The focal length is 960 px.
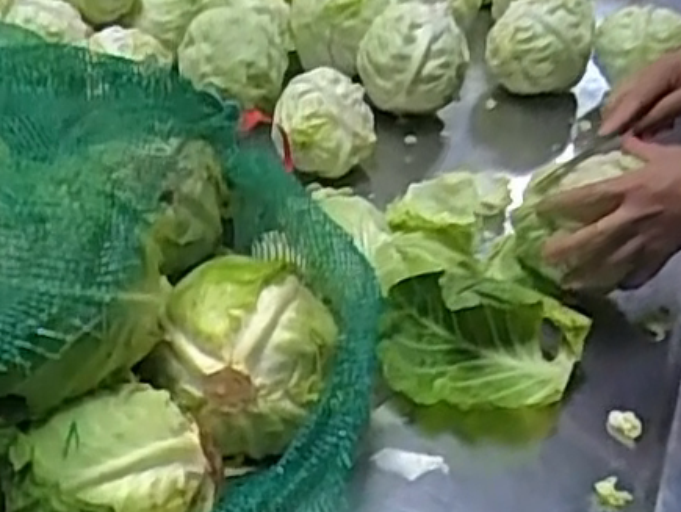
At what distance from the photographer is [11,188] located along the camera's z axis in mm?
548

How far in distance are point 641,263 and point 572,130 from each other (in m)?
0.416

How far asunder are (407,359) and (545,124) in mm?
525

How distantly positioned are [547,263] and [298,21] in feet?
1.831

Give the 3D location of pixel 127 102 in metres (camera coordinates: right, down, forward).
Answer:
(-0.171, -0.121, 0.774)

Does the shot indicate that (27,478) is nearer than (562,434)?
Yes

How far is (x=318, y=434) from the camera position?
593 millimetres

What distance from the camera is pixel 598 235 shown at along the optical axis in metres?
0.789

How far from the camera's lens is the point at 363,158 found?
3.502 feet

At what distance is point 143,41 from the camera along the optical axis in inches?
44.40

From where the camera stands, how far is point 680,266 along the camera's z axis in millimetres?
903

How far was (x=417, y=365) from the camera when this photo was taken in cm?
77.7

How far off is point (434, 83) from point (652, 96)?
302 mm

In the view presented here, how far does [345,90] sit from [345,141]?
0.195 ft

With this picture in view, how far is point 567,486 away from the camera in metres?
0.707

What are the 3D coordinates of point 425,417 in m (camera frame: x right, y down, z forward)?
(0.064, 0.124, 0.738)

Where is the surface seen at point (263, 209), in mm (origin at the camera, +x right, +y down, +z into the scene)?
(-70, -41, 867)

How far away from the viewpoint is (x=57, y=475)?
525 millimetres

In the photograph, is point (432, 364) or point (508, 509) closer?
point (508, 509)

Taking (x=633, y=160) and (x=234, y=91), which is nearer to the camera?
(x=633, y=160)

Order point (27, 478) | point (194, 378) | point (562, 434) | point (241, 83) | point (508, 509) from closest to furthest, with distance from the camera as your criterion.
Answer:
point (27, 478) → point (194, 378) → point (508, 509) → point (562, 434) → point (241, 83)

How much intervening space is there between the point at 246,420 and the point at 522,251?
13.12 inches

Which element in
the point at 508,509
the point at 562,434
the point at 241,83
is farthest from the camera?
the point at 241,83
